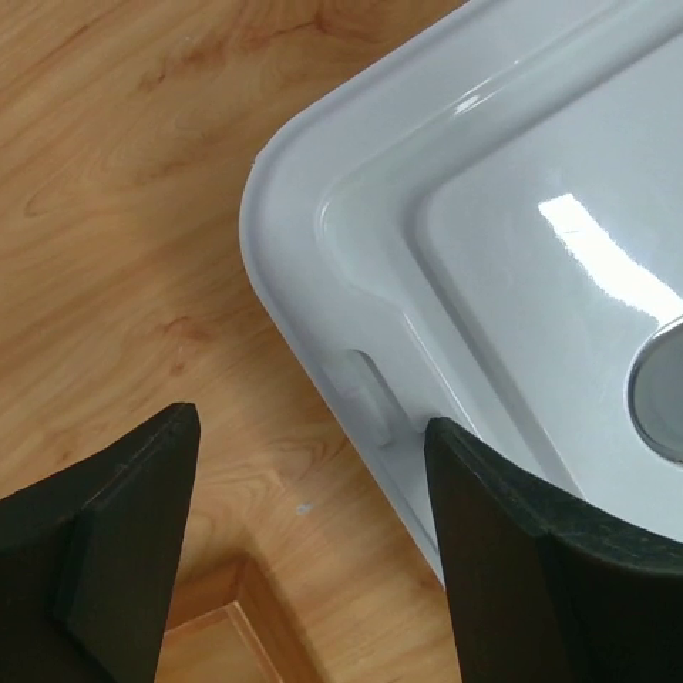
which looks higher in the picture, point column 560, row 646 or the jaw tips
the jaw tips
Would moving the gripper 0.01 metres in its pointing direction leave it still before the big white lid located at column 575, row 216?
yes
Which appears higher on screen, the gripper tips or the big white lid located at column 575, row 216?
the big white lid located at column 575, row 216
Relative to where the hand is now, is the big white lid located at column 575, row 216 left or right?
right
